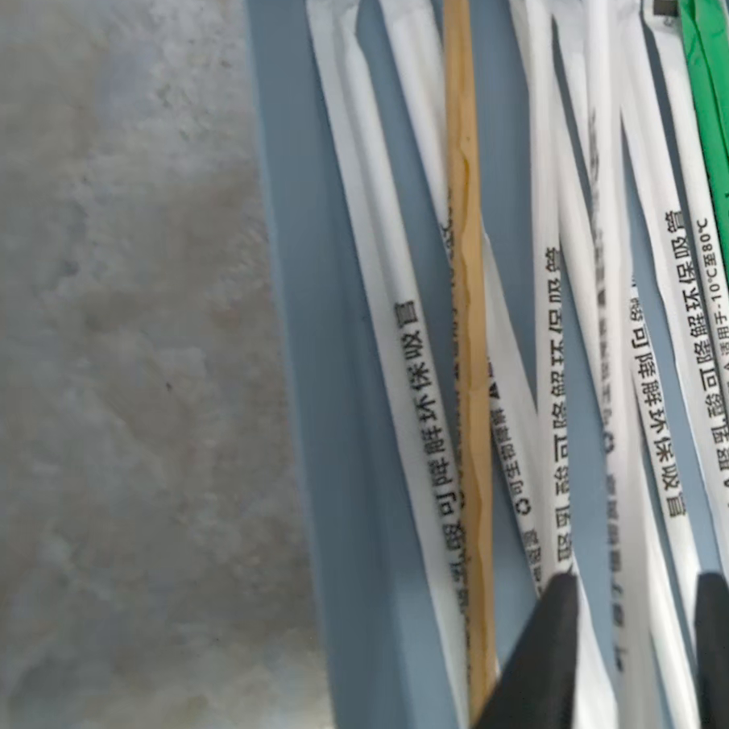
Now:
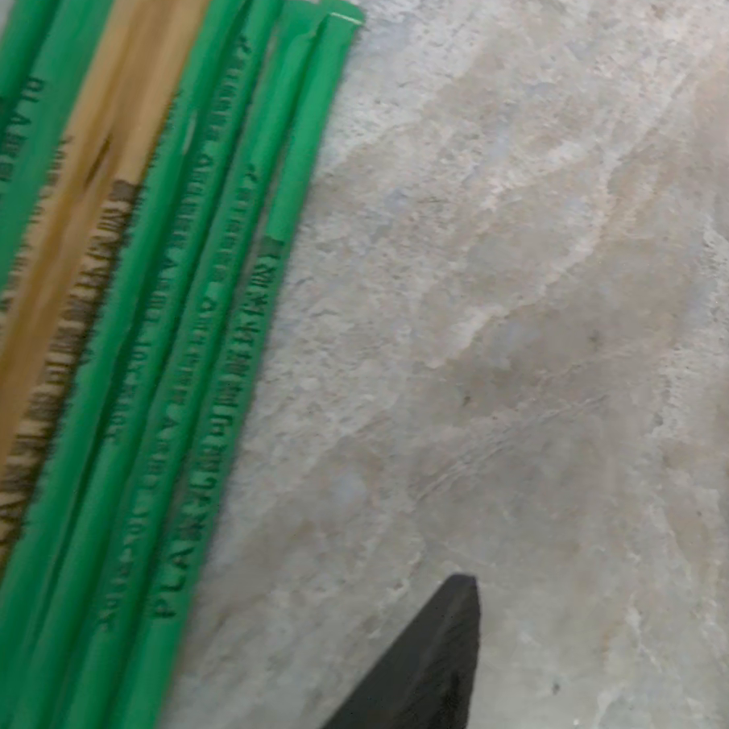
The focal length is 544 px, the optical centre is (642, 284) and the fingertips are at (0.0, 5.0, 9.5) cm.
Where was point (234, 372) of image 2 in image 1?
out of view
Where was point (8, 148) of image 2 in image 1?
out of view
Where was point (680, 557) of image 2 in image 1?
[138, 450]
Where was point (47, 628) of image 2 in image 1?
out of view
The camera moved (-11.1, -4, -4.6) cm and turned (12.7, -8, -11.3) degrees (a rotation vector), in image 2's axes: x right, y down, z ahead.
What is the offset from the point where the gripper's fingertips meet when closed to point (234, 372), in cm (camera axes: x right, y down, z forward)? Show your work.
In image 1: out of view, so can't triangulate
Depth ~ 14.2 cm
Right of the camera = (x - centre x) * depth / focal length = (234 - 642) * 14.2 / 544 = -10.6 cm
Down from the camera = (y - centre y) * depth / focal length = (372 - 284) * 14.2 / 544 = 2.3 cm
Offset = (right, down, depth) - fingertips = (-10.6, 2.3, 14.2) - (0.0, 5.0, 9.5) = (-10.6, -2.7, 4.7) cm
Is that point where the fingertips would close? no
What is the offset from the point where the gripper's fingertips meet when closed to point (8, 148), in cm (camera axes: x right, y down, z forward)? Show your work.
In image 1: out of view, so can't triangulate
Depth ~ 13.8 cm
Right of the camera ~ -16.1 cm
Down from the camera ~ -3.3 cm
Offset = (right, down, depth) - fingertips = (-16.1, -3.3, 13.8) - (0.0, 5.0, 9.5) = (-16.1, -8.3, 4.3) cm
Is that point where the fingertips would close? no
